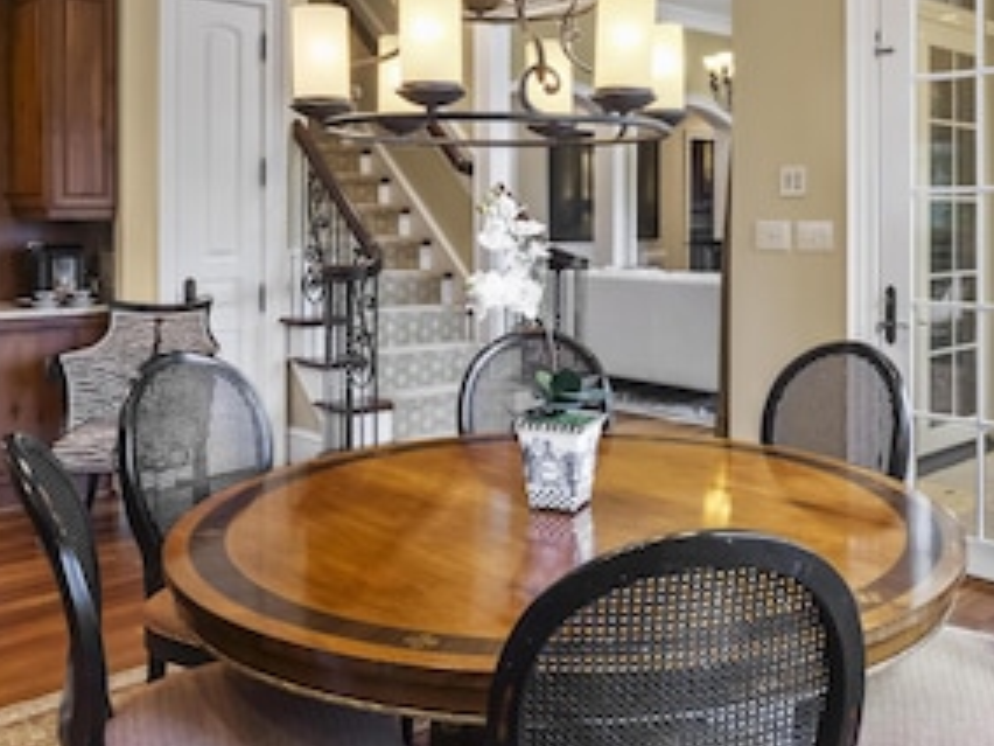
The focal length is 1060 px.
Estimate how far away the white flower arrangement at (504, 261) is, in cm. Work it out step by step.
Edge pixels: (505, 184), (483, 318)
Real size ≈ 25.2 cm
Apparent size = √((505 - 483)² + (318 - 184)²) = 136 px
Distance from the camera = focal length · real size / apparent size = 1060 · 25.2 / 136 = 196.4 cm
